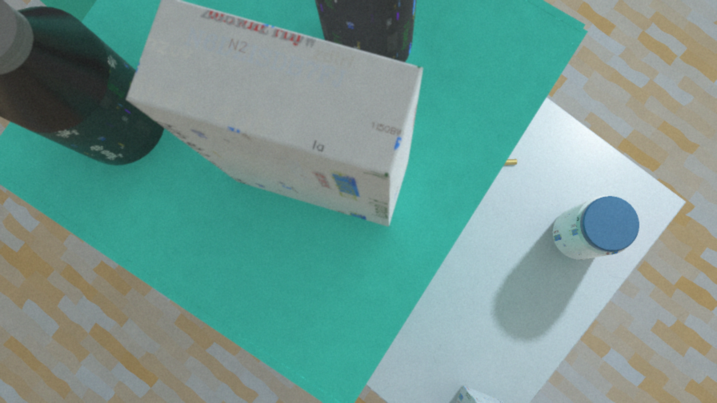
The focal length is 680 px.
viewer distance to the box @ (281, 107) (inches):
9.2
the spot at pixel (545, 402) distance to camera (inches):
71.5
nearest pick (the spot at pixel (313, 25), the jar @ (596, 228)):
spot at pixel (313, 25)
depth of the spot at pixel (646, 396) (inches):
71.1
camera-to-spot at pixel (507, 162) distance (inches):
40.5
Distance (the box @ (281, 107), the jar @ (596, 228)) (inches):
28.3
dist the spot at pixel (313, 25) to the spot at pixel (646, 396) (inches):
67.6
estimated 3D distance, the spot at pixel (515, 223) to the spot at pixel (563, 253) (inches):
3.3
